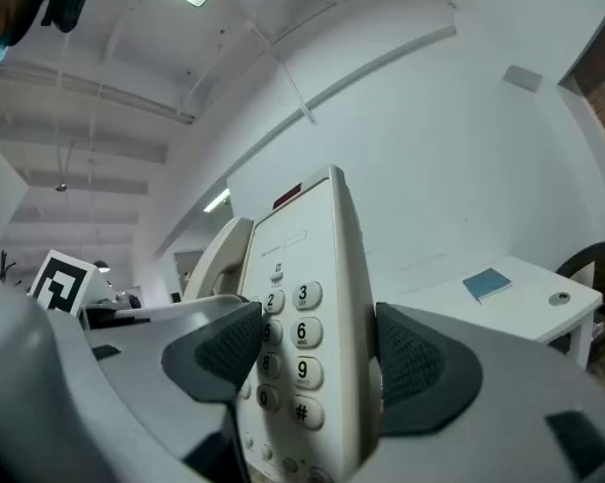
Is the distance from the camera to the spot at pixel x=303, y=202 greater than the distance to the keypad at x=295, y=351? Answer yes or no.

Yes

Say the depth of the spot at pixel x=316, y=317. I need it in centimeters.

Approx. 8.6 centimeters

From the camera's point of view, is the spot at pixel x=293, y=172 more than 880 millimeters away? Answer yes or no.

Yes

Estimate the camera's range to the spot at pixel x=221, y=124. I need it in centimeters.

Approx. 162.9 centimeters

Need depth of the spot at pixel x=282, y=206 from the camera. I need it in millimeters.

Approx. 131 millimeters

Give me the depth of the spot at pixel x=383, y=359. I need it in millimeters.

Approx. 75 millimeters

